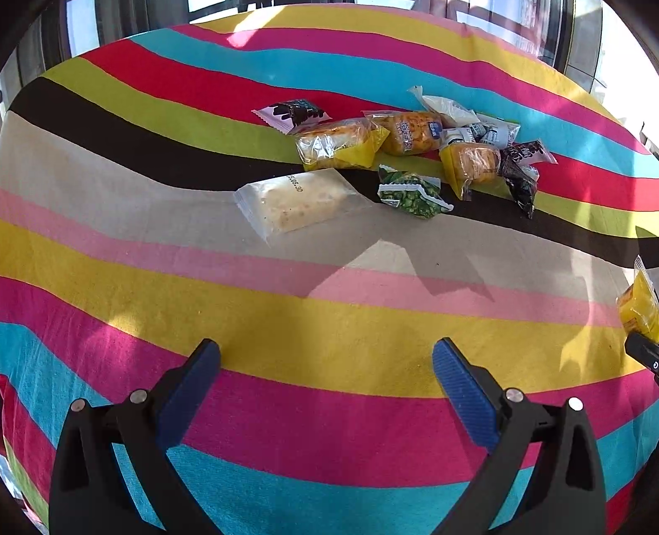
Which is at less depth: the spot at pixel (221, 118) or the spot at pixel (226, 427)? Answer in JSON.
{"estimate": "spot at pixel (226, 427)"}
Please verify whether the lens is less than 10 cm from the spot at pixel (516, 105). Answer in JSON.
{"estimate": false}
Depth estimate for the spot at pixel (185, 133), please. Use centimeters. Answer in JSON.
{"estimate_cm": 19}
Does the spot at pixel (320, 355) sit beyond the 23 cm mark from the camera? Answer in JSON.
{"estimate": false}
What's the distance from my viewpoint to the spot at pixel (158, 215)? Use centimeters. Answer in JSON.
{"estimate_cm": 17}
